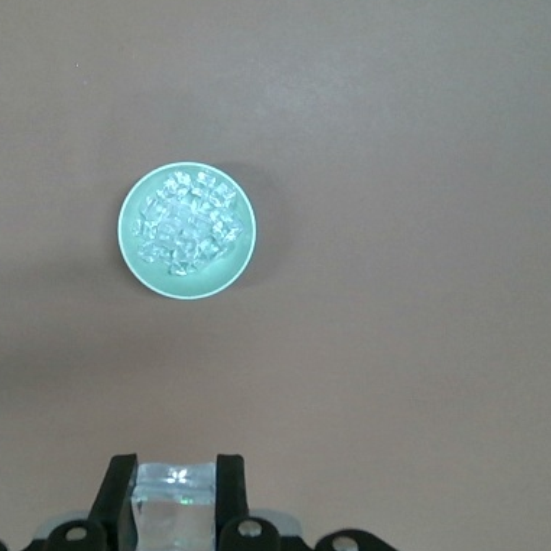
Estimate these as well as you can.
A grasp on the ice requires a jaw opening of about 4.4 in.
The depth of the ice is 22.5 in.
